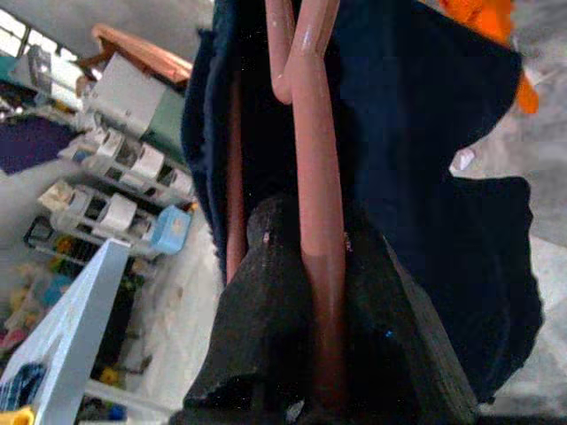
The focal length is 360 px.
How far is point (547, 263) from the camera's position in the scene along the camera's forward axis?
767mm

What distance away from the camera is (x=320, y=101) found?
0.07 meters

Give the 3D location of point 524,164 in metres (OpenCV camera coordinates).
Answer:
(0.587, -0.110, 0.868)

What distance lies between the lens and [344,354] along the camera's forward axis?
0.198ft

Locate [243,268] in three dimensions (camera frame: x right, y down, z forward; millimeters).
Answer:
(-7, 11, 65)

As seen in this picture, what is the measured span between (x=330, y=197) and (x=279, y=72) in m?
0.04

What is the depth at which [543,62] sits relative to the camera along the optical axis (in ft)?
3.05

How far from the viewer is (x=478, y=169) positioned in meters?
0.94

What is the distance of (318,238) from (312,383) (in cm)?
2.4

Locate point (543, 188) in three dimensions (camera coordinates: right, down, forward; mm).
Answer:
(597, -50, 822)

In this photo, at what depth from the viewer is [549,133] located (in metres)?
0.85

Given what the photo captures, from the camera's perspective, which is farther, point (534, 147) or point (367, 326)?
point (534, 147)

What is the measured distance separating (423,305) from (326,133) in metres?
0.04

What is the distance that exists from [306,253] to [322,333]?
1.4cm

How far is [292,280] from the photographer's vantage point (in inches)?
2.40

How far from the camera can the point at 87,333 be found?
24.55 inches

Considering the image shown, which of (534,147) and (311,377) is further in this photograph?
(534,147)

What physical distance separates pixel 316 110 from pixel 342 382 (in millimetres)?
51

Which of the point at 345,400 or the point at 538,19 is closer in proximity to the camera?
the point at 345,400

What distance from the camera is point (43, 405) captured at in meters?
0.54
